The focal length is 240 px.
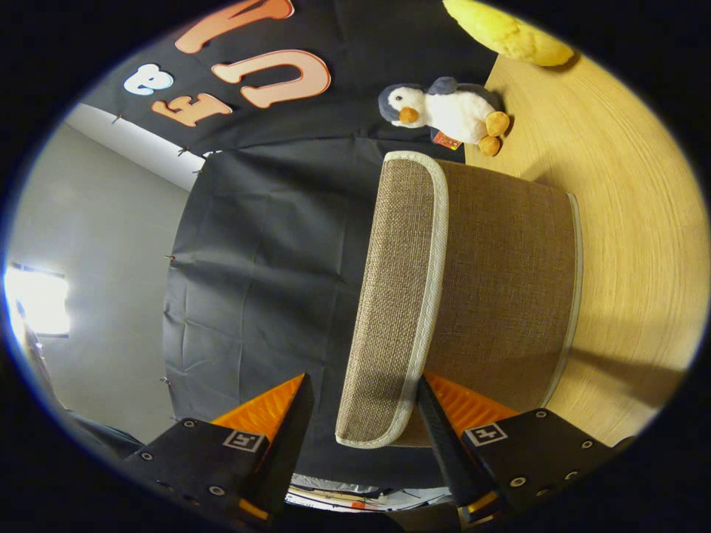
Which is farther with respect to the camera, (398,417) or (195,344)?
(195,344)

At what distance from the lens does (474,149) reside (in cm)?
43.8

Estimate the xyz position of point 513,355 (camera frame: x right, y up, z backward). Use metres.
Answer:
(0.113, -0.072, -0.136)

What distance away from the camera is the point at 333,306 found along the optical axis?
85.8 centimetres

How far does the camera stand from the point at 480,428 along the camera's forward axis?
63mm

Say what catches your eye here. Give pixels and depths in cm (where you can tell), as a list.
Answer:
- wooden table (629, 245)
- yellow plush toy (510, 33)
- black cloth wall (258, 245): 98.4 cm
- plush penguin (448, 112): 29.3 cm
- bright light (40, 300)
- storage box (510, 281): 14.3 cm

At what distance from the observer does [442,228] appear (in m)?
0.13

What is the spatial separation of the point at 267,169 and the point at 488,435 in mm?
1226

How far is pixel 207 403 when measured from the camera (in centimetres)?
94.0

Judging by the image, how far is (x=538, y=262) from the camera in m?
0.14

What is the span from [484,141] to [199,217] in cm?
135.4

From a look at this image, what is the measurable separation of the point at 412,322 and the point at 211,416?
1489 millimetres

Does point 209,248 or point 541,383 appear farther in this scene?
point 209,248

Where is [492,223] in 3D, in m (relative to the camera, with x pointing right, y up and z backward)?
(0.095, 0.036, -0.150)

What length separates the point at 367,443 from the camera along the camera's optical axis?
0.12m

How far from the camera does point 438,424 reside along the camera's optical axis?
81 millimetres

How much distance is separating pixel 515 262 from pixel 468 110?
31.3 centimetres
